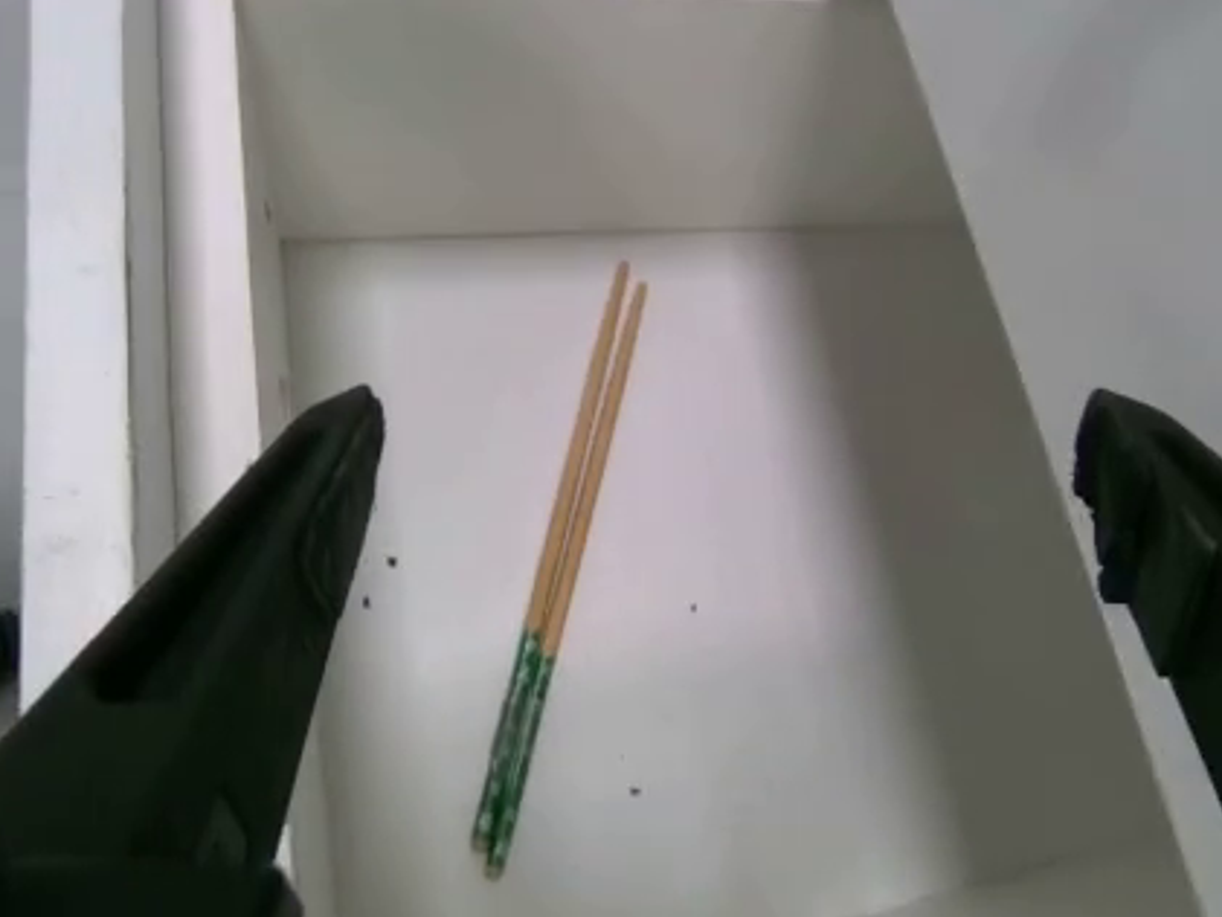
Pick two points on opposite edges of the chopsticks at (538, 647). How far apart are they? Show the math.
Actual span: about 23.3 cm
Edge pixels: (485, 861), (632, 272)
Apparent span = sqrt((632 - 485)^2 + (861 - 272)^2) = 607 px
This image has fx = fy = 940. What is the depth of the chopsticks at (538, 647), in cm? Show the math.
Distance from the camera = focal length * actual span / apparent span = 940 * 23.3 / 607 = 36.1 cm
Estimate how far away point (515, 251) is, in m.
0.391
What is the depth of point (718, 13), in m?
0.293
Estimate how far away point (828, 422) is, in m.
0.398
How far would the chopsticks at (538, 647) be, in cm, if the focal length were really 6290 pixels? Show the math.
Distance from the camera = focal length * actual span / apparent span = 6290 * 23.3 / 607 = 241.4 cm
